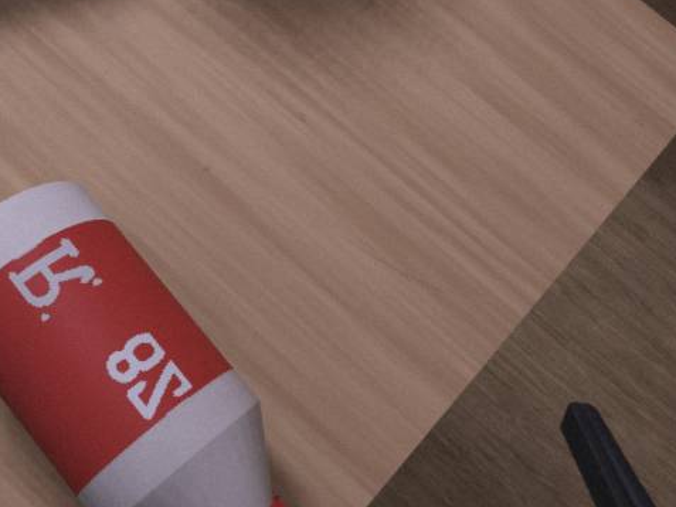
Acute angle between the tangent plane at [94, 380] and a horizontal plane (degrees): 3
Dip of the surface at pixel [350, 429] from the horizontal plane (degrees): 0
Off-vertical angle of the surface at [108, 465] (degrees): 63
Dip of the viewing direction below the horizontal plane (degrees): 74
